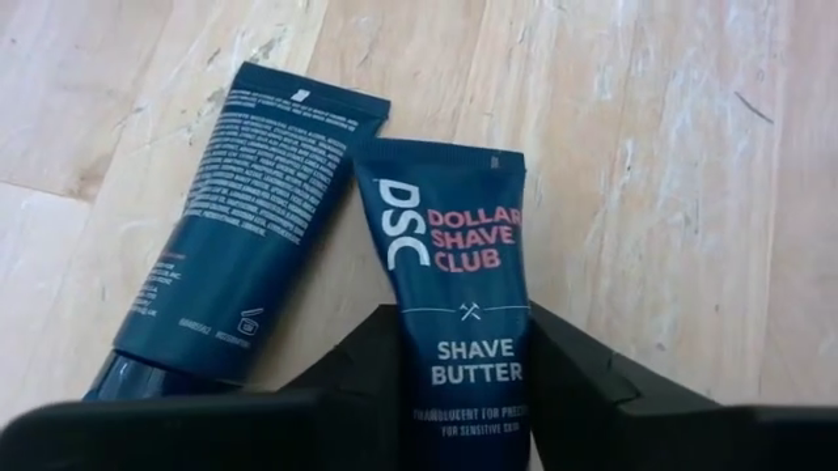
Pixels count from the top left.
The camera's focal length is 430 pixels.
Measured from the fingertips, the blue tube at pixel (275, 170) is 5.7 centimetres away.
